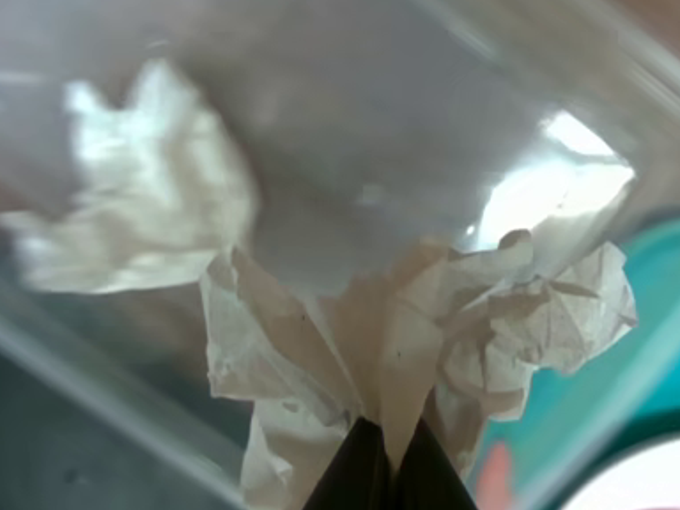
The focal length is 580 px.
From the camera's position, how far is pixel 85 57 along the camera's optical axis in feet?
0.90

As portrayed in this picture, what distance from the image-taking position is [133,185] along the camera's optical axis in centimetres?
24.3

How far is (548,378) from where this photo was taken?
27.1 centimetres

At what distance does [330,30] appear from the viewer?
25.5cm

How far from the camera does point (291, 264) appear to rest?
27.9 centimetres

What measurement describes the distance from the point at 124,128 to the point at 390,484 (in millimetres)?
202

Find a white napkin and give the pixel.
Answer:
(427, 333)

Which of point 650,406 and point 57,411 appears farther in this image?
point 57,411

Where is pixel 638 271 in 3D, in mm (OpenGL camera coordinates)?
(137, -8, -253)

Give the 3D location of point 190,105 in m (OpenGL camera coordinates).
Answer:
(-0.059, 0.060, -0.233)

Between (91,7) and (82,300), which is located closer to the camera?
(91,7)

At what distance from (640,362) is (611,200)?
0.08m

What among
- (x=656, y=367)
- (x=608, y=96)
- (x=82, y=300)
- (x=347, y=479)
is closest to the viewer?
(x=347, y=479)

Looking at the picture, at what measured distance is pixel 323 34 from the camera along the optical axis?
255mm

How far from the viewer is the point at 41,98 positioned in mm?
283

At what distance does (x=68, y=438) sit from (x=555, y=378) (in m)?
0.26

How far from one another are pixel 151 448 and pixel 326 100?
7.97 inches

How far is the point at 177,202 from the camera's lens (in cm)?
24.1
